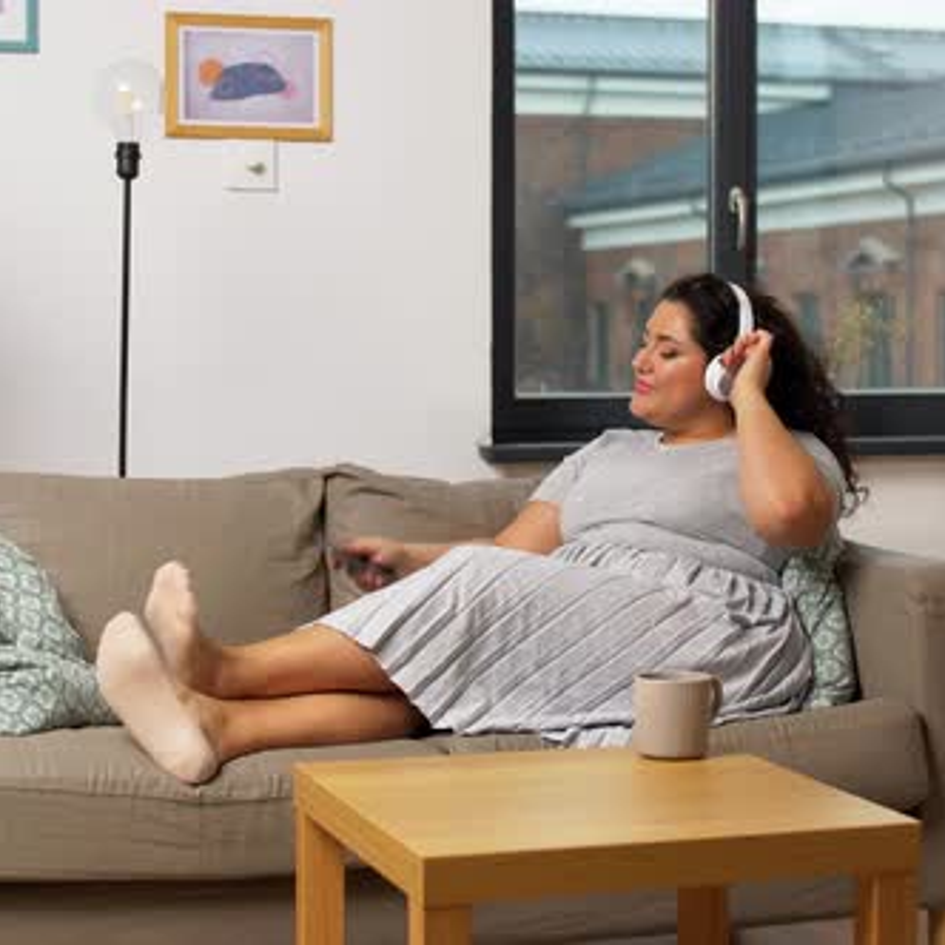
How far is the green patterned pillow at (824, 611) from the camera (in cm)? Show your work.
Endpoints: (810, 552), (828, 707)
Actual span ≈ 24.1 cm
Span in the image = √((828 − 810)² + (707 − 552)²) = 156 px
Focal length ≈ 2320 px
Depth = focal length × actual span ÷ span in the image = 2320 × 24.1 ÷ 156 = 358.4 cm
